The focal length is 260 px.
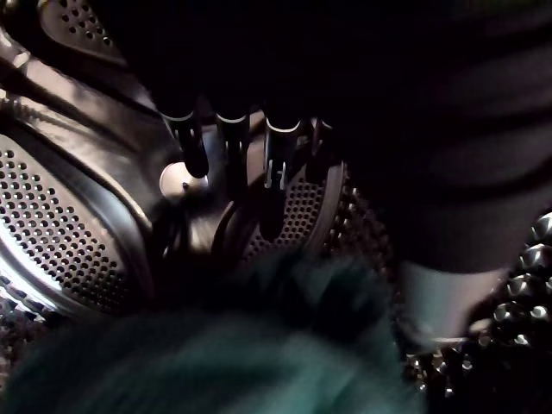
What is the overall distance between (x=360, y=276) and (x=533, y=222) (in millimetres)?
80

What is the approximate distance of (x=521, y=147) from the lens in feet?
0.270

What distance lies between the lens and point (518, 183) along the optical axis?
91 mm

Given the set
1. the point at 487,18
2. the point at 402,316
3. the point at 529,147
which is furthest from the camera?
the point at 402,316

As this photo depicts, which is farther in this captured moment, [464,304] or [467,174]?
[464,304]

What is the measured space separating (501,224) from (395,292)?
8.2cm

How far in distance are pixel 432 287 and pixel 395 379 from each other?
5.4 centimetres

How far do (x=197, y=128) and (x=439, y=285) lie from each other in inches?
5.82

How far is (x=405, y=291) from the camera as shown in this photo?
14.9 centimetres

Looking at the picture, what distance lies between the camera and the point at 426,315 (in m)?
0.149

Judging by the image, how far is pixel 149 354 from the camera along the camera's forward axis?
0.092 m

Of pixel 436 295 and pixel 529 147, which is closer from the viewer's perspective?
pixel 529 147

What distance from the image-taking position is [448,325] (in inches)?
5.86

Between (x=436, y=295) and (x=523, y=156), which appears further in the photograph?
(x=436, y=295)

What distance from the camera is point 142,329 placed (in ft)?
0.334

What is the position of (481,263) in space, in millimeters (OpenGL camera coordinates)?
(92, -22, -120)

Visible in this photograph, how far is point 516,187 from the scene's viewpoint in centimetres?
9.2

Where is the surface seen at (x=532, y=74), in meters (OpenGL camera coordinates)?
(0.066, 0.037, -0.067)

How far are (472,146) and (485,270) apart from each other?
0.229 ft

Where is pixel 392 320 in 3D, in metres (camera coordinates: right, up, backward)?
(0.051, -0.048, -0.121)

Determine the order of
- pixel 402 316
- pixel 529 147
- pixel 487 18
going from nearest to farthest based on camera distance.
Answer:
pixel 487 18, pixel 529 147, pixel 402 316

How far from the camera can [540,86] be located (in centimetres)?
6.9

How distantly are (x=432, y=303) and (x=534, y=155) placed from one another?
90mm
